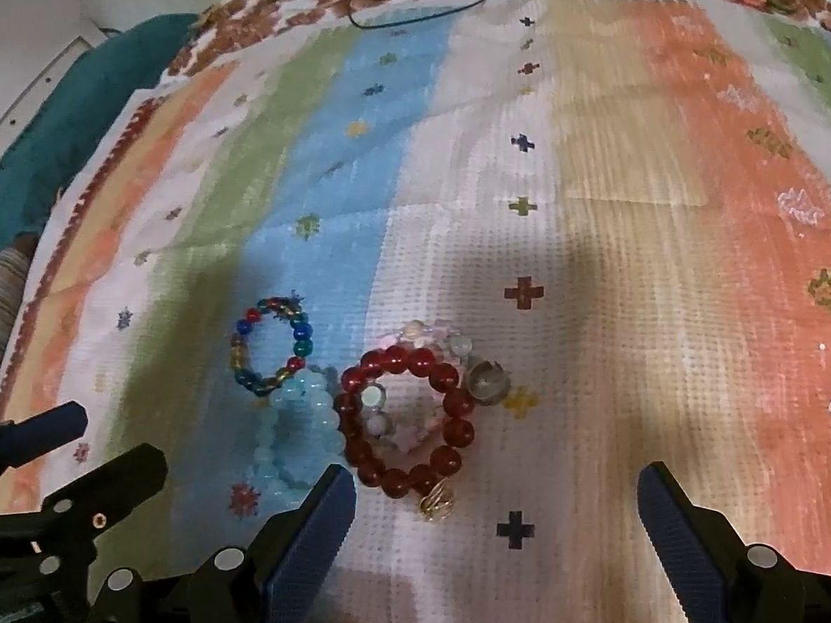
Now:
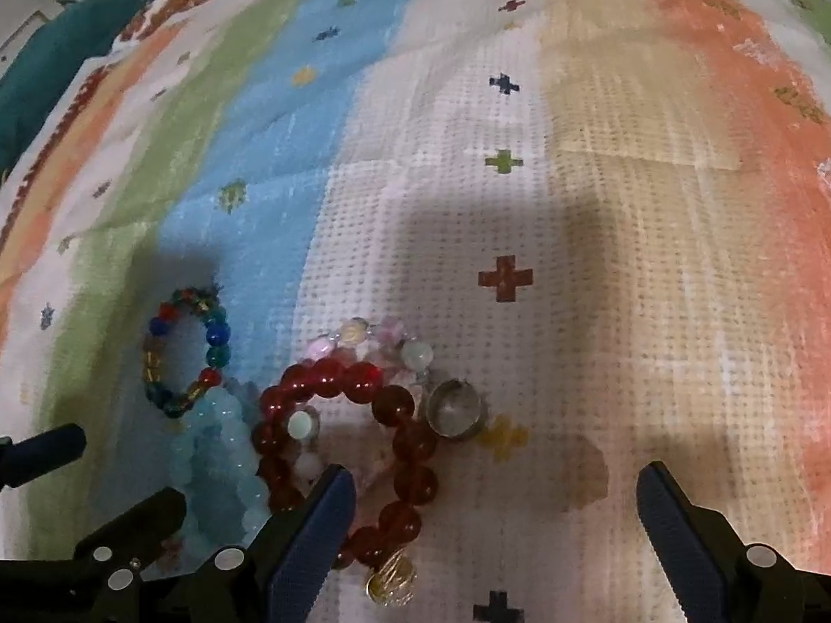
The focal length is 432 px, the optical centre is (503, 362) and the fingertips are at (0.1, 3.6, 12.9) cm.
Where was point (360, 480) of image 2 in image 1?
[415, 435]
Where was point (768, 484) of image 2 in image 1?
[723, 441]
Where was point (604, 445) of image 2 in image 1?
[593, 405]
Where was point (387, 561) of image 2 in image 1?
[434, 489]
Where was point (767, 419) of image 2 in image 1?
[722, 393]
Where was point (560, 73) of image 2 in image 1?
[567, 132]
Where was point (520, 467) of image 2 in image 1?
[532, 421]
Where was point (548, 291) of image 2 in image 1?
[554, 301]
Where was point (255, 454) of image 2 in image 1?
[336, 416]
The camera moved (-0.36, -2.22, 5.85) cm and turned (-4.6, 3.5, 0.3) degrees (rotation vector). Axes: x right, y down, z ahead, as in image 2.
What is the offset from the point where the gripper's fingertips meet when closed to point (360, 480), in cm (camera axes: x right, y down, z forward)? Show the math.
Same point in image 1: (415, 435)
Lens distortion: too large to triangulate
Depth by eye ≈ 13.4 cm
Right of the camera ≈ -4.7 cm
Down from the camera ≈ 3.9 cm
Offset = (right, down, depth) - fingertips = (-4.7, 3.9, 13.4) - (0.1, 3.6, 12.9) = (-4.8, 0.3, 0.5) cm
If I closed now, would that point be between the fingertips? maybe
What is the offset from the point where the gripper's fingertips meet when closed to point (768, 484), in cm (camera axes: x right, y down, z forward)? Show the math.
Same point in image 1: (723, 441)
Lens distortion: too large to triangulate
Depth by eye ≈ 12.7 cm
Right of the camera ≈ 9.4 cm
Down from the camera ≈ 4.3 cm
Offset = (right, down, depth) - fingertips = (9.4, 4.3, 12.7) - (0.1, 3.6, 12.9) = (9.3, 0.7, -0.2) cm
If I closed now, would that point be between the fingertips? no
